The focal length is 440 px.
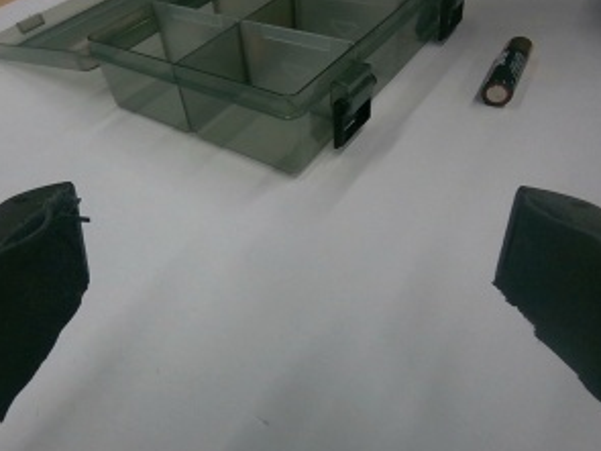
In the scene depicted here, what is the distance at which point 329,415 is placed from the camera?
0.425 feet

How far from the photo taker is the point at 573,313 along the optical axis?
81 mm

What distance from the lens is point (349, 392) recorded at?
0.134 m

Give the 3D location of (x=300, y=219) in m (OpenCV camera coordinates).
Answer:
(0.000, -0.003, 0.182)

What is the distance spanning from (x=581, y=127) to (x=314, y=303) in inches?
6.11

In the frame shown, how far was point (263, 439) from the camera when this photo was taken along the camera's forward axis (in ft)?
0.411

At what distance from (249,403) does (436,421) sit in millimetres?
54

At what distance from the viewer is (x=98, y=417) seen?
0.130 metres

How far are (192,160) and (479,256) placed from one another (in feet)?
0.433

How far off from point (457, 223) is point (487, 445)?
8.1cm

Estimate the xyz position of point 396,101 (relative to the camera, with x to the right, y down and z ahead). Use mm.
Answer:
(50, -65, 236)

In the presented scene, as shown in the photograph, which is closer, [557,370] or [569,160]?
[557,370]

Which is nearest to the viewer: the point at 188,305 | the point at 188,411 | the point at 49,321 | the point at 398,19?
the point at 49,321

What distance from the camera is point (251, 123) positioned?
18.8cm

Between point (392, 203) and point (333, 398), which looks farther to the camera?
point (392, 203)

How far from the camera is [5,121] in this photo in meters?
0.243

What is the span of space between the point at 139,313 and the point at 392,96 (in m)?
0.168

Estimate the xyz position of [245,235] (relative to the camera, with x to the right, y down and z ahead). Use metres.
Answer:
(-0.022, 0.004, 0.177)

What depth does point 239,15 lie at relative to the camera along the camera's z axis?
0.908 feet

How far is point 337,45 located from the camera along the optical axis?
0.199 m

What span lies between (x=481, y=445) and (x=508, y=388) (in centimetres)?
1.9

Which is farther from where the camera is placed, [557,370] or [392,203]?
[392,203]

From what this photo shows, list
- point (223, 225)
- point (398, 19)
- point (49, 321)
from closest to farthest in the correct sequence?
1. point (49, 321)
2. point (223, 225)
3. point (398, 19)
